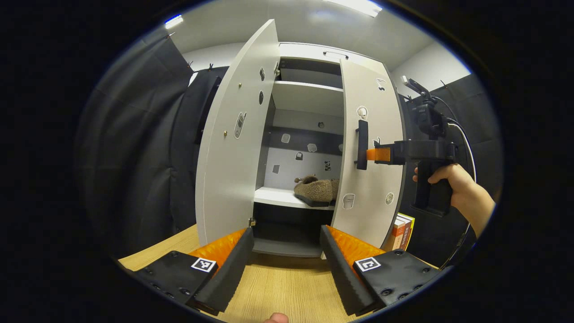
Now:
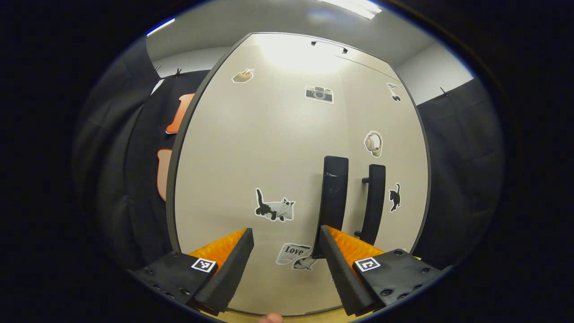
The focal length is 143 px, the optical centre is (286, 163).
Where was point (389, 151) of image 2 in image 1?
[372, 123]
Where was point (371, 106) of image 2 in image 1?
[362, 98]
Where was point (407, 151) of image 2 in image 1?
[387, 124]
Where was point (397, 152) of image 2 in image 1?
[378, 124]
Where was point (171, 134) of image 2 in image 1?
hidden
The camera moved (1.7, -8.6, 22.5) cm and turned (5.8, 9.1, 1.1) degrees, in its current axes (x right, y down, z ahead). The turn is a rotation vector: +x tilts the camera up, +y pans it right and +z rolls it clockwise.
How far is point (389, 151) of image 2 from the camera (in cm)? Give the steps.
In image 1: (372, 123)
Lens distortion: too large to triangulate
Depth ≈ 21.9 cm
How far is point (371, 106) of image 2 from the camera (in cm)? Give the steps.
In image 1: (362, 98)
Lens distortion: too large to triangulate
Depth ≈ 23.7 cm
